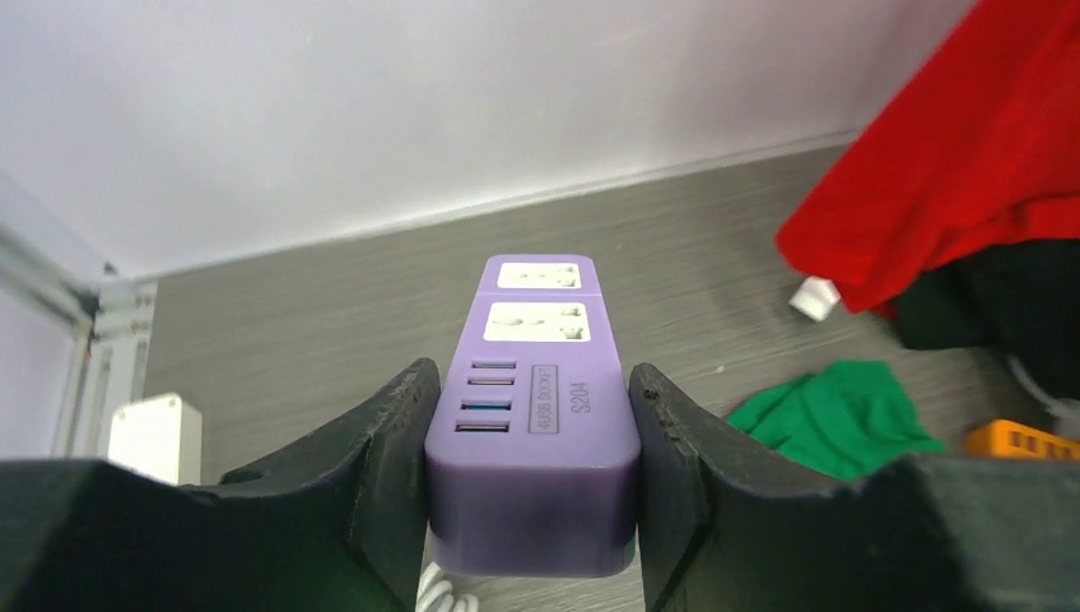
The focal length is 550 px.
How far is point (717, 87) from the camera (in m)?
0.505
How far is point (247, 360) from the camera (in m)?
0.460
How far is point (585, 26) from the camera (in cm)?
42.3
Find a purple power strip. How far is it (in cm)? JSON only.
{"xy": [534, 445], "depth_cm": 11.4}
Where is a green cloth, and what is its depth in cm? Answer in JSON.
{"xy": [834, 420], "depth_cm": 39.5}
